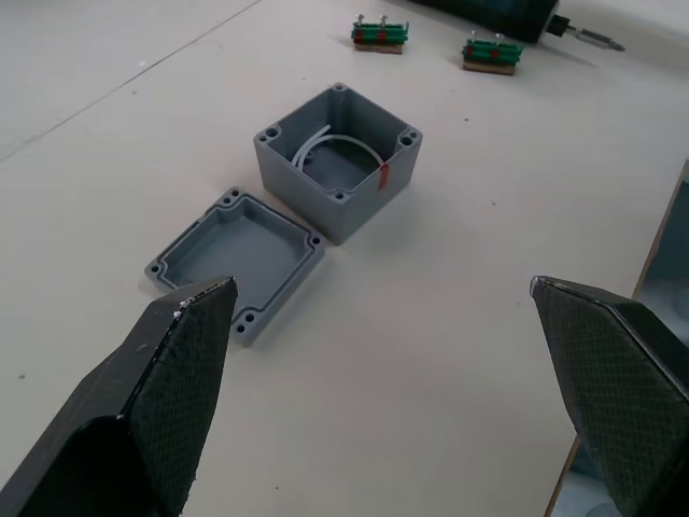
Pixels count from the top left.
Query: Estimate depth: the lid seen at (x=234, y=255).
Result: Looking through the camera, the lid seen at (x=234, y=255) is about 0.259 meters away.
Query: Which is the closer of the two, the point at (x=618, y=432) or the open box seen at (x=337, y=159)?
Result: Weighing the point at (x=618, y=432) against the open box seen at (x=337, y=159) for camera distance, the nearer is the point at (x=618, y=432).
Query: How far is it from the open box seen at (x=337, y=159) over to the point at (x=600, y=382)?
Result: Taking depth into account, the open box seen at (x=337, y=159) and the point at (x=600, y=382) are 0.245 meters apart.
